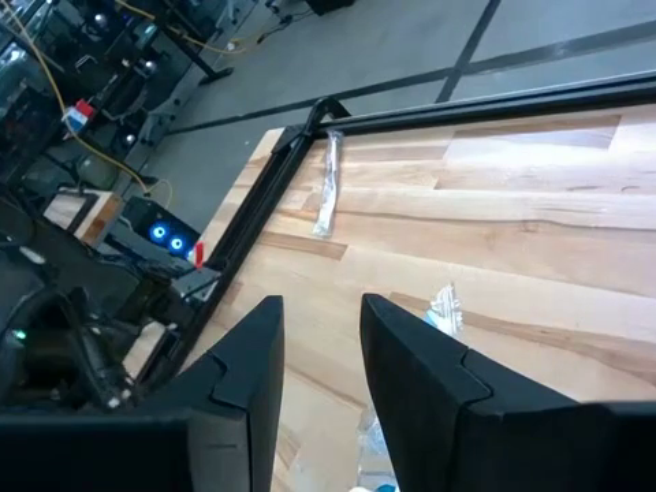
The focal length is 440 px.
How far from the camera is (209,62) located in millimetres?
4784

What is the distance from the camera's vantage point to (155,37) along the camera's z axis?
13.953 ft

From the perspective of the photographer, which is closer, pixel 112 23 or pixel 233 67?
pixel 112 23

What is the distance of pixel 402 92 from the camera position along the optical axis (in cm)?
230.1

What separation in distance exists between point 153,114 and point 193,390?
16.553 ft

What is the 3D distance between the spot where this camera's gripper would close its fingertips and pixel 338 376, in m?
0.374

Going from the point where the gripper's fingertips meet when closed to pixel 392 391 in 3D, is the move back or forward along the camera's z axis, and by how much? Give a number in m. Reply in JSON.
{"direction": "back", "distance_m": 0.024}

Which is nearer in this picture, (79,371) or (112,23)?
(79,371)

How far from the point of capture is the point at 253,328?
0.083 m

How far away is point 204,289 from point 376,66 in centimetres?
227.0

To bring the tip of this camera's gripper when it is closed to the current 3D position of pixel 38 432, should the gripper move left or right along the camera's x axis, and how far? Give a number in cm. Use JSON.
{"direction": "left", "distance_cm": 2.2}

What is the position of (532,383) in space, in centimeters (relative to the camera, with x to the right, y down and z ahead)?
(2.9, 2.0, 6.7)

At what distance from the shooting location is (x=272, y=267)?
2.118 ft

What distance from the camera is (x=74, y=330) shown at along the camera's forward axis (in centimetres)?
36.7

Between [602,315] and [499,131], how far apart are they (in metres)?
0.241

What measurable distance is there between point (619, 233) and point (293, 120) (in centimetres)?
272.3

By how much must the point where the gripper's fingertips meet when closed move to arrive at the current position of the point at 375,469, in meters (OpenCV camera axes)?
(0.040, 0.175, 0.278)

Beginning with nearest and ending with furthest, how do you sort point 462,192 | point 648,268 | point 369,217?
point 648,268 < point 462,192 < point 369,217

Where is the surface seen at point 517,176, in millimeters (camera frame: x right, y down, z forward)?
(188, -69, 461)

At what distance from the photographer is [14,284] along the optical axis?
0.383m

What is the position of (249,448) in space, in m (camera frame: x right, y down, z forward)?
(-0.011, 0.027, 0.059)

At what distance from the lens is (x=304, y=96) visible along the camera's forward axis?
9.946 ft

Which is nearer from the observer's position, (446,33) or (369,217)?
(369,217)

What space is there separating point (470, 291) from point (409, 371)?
36.8cm

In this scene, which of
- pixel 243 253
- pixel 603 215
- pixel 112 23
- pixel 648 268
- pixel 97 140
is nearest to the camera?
pixel 648 268

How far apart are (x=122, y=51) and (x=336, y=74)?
2.166 meters

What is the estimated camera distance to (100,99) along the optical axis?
3.668 metres
